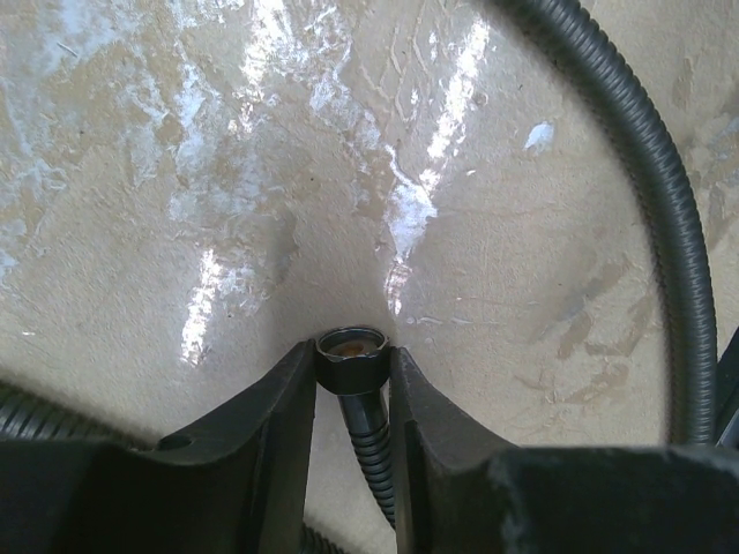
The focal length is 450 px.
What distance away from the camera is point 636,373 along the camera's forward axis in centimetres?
17.3

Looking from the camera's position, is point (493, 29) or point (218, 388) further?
point (218, 388)

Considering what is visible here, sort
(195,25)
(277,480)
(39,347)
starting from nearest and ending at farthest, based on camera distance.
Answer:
(277,480) → (195,25) → (39,347)

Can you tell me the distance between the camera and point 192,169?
5.07 inches

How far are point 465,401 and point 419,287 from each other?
49mm

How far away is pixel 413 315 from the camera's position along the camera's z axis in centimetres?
15.2

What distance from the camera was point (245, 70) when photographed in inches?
4.85

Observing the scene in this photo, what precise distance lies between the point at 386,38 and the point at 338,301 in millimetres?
79

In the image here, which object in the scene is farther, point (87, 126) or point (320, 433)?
point (320, 433)

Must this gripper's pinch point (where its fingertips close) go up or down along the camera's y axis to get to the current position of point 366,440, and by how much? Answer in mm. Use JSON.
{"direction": "down", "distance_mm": 29}

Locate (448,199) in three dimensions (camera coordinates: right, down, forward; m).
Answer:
(0.023, -0.026, 0.142)

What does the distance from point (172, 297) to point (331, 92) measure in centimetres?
7.8

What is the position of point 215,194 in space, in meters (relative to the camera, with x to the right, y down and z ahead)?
(-0.047, -0.025, 0.132)

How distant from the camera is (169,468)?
0.041 m

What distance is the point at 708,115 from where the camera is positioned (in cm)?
14.5

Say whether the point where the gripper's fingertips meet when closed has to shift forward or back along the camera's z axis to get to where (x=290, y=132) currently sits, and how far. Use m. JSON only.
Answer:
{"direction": "back", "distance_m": 0.019}

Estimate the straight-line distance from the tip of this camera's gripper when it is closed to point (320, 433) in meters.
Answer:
0.035

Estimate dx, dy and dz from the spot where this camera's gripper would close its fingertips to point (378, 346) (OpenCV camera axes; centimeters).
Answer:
(0.9, -0.3, -0.4)

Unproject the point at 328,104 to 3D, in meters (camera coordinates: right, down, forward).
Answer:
(-0.014, -0.051, 0.129)

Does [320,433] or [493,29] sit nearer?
[493,29]

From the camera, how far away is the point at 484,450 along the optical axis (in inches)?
2.75

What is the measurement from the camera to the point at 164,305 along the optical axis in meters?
0.140

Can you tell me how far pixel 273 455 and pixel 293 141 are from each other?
0.287 feet

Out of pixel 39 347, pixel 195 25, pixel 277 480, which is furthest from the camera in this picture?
pixel 39 347

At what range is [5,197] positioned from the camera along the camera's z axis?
0.408 feet

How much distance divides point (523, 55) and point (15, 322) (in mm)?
172

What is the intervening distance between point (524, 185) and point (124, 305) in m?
0.131
